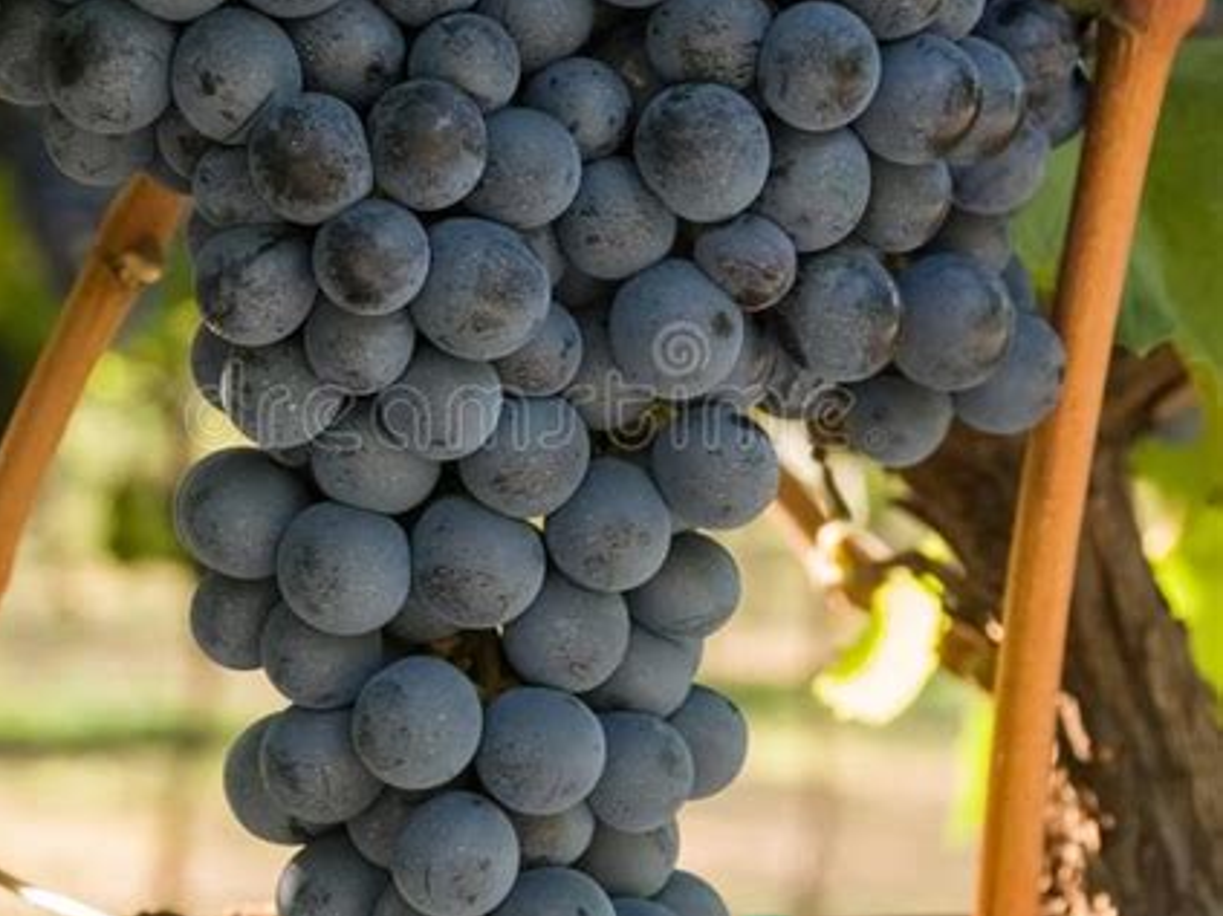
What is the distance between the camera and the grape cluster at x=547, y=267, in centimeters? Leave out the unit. 42.5
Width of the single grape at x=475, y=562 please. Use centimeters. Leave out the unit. 1.5
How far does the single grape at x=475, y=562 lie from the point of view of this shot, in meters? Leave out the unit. 0.417
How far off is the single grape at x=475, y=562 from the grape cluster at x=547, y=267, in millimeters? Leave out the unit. 34
